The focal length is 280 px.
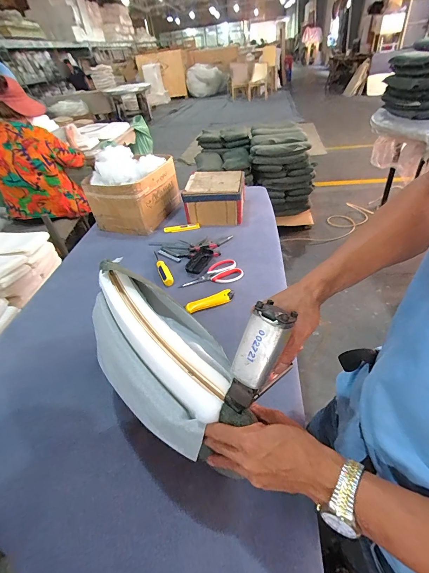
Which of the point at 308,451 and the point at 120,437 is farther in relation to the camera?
the point at 120,437

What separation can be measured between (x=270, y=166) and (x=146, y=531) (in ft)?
7.228

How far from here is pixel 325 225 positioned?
7.994ft

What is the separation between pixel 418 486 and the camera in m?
0.267

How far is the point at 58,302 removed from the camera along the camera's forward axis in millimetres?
815

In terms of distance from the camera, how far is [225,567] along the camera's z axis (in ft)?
1.225

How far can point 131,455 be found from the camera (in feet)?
1.623

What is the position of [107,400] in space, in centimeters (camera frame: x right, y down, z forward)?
(-21.9, 23.4, 58.1)

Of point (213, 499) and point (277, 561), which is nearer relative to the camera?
point (277, 561)

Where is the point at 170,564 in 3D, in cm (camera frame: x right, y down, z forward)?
(-5.9, 37.6, 38.3)

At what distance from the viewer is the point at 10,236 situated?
1.543 metres

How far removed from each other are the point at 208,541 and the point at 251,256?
70.0 cm

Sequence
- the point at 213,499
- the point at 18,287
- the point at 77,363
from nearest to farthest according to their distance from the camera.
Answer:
the point at 213,499 → the point at 77,363 → the point at 18,287

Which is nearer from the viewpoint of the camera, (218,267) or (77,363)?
(77,363)

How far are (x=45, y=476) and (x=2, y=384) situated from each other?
0.807 ft

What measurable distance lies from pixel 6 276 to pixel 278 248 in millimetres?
1241

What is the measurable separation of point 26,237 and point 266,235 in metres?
1.347

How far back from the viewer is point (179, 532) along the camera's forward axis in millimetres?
409

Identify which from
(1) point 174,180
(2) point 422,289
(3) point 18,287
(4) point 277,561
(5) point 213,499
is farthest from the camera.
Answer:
(3) point 18,287

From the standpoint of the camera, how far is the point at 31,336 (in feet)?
2.373

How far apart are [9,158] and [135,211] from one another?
1.418 metres

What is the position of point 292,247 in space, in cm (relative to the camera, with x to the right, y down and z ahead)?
(62.0, -30.8, 224.4)

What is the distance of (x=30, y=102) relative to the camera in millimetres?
1945
